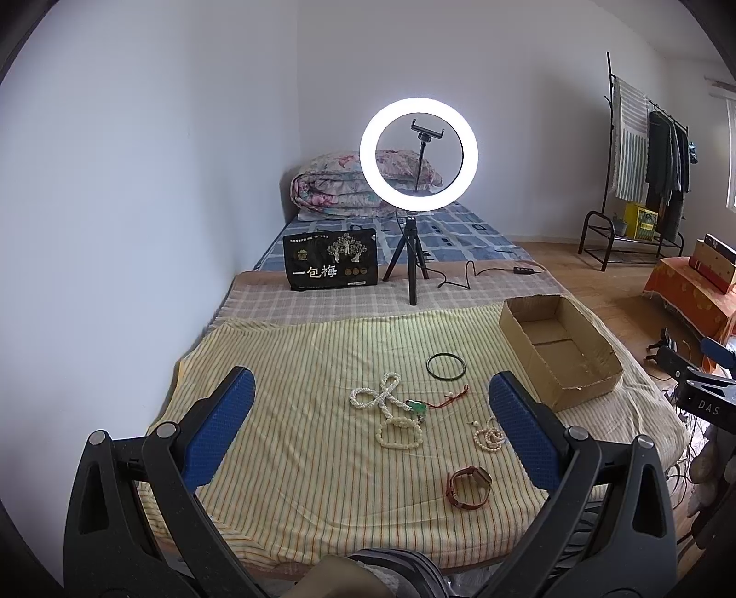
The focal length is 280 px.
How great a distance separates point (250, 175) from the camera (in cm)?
85.8

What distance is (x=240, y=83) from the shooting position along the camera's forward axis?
0.664 m

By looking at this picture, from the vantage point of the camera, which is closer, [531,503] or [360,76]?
[531,503]

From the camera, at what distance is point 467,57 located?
1.298 metres

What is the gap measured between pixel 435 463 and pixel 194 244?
0.622 meters

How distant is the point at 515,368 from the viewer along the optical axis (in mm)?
450

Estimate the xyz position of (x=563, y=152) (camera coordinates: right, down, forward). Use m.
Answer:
(1.476, -1.051, 1.595)

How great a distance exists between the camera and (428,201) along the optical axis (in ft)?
1.979

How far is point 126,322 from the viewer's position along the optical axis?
1.042ft

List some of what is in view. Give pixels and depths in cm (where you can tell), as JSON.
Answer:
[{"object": "yellow striped woven cloth", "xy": [299, 441], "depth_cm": 34.8}, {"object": "tan leather-strap watch", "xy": [467, 486], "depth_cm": 28.0}, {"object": "cream pearly bead necklace", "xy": [382, 396]}, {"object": "thin dark smooth bangle", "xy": [445, 366]}]

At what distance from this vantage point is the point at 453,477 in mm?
284

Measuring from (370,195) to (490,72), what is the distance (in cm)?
127.2

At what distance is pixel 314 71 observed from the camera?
1345 millimetres

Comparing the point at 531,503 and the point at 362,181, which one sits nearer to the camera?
the point at 531,503

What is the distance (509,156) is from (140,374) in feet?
7.116

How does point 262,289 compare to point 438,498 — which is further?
point 262,289

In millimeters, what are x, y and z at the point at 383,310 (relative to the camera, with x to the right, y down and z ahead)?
(32, 45, 635)

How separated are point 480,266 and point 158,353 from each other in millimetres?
859
